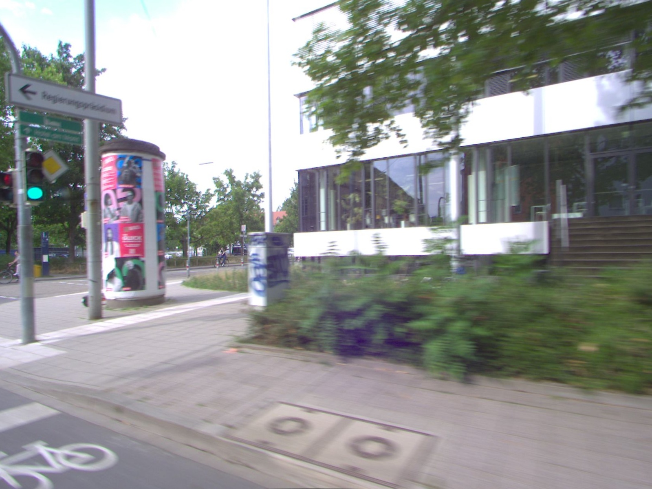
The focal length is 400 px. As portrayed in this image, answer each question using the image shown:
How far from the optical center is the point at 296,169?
20540 millimetres

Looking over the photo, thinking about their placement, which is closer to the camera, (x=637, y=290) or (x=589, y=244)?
(x=637, y=290)

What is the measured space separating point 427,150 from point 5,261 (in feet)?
92.8

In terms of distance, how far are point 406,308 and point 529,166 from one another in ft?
62.4

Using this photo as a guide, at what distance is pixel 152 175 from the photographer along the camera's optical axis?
402 inches

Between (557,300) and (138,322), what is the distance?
23.7ft

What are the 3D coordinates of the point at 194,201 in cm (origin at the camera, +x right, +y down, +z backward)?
(-1334, -413, -4009)

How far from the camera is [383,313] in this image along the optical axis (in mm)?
4533

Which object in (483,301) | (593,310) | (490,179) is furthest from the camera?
(490,179)

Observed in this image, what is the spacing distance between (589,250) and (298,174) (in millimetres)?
13921

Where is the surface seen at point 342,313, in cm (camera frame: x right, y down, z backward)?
(19, 82, -490)

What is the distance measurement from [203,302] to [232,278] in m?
5.94

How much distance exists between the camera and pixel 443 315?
423 cm

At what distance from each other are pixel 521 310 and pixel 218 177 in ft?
151

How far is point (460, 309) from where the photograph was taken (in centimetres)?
413

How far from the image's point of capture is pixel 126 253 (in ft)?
32.2

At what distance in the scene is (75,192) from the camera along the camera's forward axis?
90.6 feet

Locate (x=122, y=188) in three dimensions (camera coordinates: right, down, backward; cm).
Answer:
(-509, -136, -985)

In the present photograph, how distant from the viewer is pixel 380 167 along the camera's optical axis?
75.8ft

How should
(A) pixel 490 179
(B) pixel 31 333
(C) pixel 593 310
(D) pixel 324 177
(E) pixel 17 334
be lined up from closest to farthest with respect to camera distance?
1. (C) pixel 593 310
2. (B) pixel 31 333
3. (E) pixel 17 334
4. (A) pixel 490 179
5. (D) pixel 324 177

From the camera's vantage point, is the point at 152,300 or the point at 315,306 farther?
the point at 152,300

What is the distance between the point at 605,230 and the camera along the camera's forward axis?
33.9ft

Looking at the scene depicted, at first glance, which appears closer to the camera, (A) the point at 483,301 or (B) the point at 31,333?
(A) the point at 483,301
